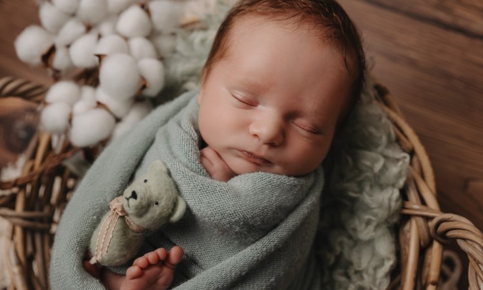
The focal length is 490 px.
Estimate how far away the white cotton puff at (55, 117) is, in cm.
39.3
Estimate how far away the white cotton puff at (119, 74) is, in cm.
38.4
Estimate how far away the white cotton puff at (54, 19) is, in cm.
40.6
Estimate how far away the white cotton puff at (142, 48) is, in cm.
40.8
